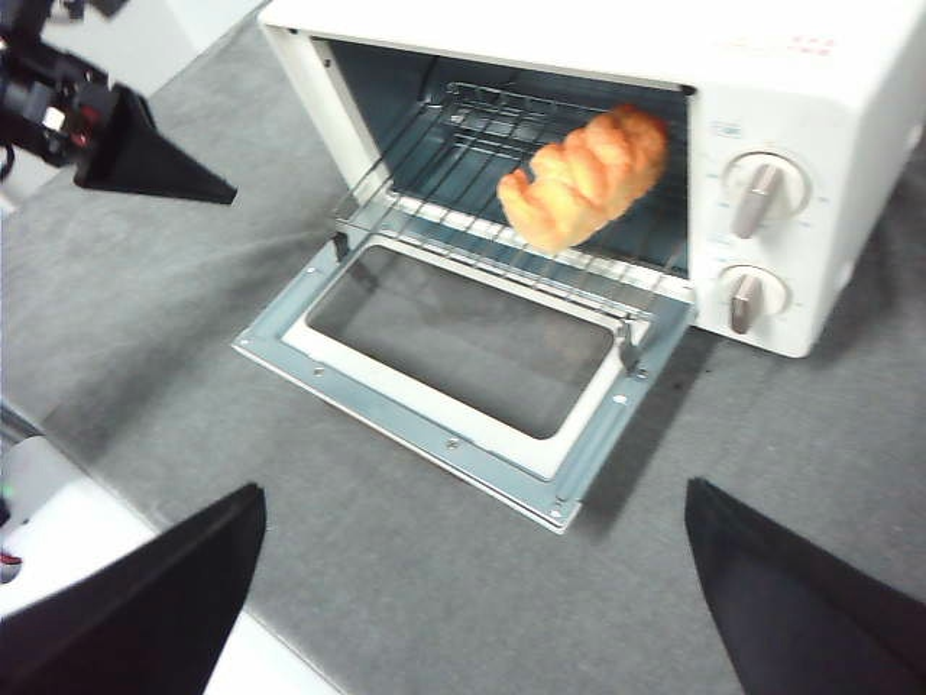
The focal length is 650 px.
How much should the claw move across and up or down to aim at the bread (cm)? Use a full sentence.
The horizontal and vertical correction to target the bread is 6.5 centimetres right and 2.8 centimetres up.

How much does the wrist need to advance for the fingertips to be even with the bread (cm)? Use a full sentence.
Along the tool axis, the bread sits beyond the tool tip by 28.0 centimetres.

